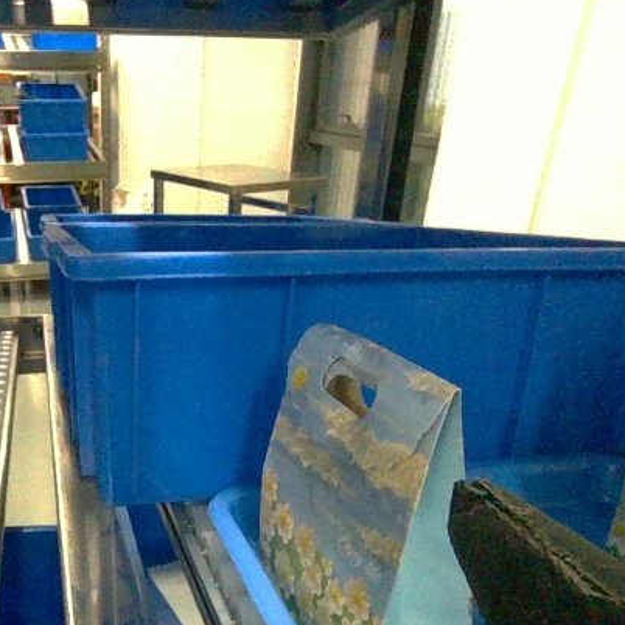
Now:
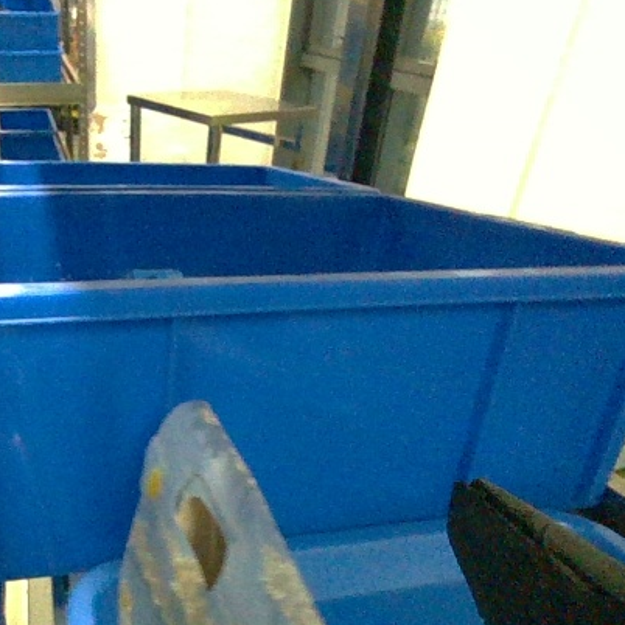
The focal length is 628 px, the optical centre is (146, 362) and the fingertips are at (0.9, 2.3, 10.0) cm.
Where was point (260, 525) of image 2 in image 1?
[399, 364]
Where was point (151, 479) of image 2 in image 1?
[297, 375]
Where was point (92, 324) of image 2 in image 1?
[235, 280]
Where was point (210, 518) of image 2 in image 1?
[352, 383]
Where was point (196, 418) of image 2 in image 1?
[328, 330]
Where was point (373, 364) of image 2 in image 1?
[440, 319]
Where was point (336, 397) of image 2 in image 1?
[411, 347]
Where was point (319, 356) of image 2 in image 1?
[397, 312]
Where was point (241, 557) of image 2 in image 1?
[389, 383]
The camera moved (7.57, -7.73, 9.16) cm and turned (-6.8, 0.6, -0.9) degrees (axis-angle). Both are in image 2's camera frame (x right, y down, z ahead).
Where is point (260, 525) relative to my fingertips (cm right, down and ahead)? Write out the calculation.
Same point in image 1: (399, 364)
Lens distortion: small
Corrected for the turn = (399, 364) rotated by (6.8, -0.6, 0.9) degrees = (393, 293)
Parallax in y = 293 − 525 = -232 px
Pixels from centre = 293 − 362 = -69 px
Depth = (focal length × move down − pixels from centre × move ahead) ÷ parallax = (628 × (-7.73) − (-69) × 9.16) ÷ (-232) = (-4854.44 − (-632.04)) ÷ (-232) = -4222.4 ÷ (-232) = 18.2 cm
Right of the camera = (x − centre x) × depth ÷ focal length = (260 − 146) × 18.2 ÷ 628 = 3.3 cm
Down from the camera = (y − centre y) × depth ÷ focal length = (525 − 362) × 18.2 ÷ 628 = 4.7 cm
Offset = (right, down, depth) − fingertips = (3.3, 4.7, 18.2) − (0.9, 2.3, 10.0) = (2.4, 2.4, 8.2) cm
If I closed now, would that point be between the fingertips? no
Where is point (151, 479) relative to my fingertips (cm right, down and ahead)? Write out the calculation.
Same point in image 1: (297, 375)
Lens distortion: small
Corrected for the turn = (297, 375) rotated by (6.8, -0.6, 0.9) degrees = (291, 303)
Parallax in y = 303 − 479 = -176 px
Pixels from centre = 303 − 362 = -59 px
Depth = (focal length × move down − pixels from centre × move ahead) ÷ parallax = (628 × (-7.73) − (-59) × 9.16) ÷ (-176) = (-4854.44 − (-540.44)) ÷ (-176) = -4314 ÷ (-176) = 24.5 cm
Right of the camera = (x − centre x) × depth ÷ focal length = (151 − 146) × 24.5 ÷ 628 = 0.2 cm
Down from the camera = (y − centre y) × depth ÷ focal length = (479 − 362) × 24.5 ÷ 628 = 4.6 cm
Offset = (right, down, depth) − fingertips = (0.2, 4.6, 24.5) − (0.9, 2.3, 10.0) = (-0.7, 2.3, 14.5) cm
If I closed now, would that point be between the fingertips? no
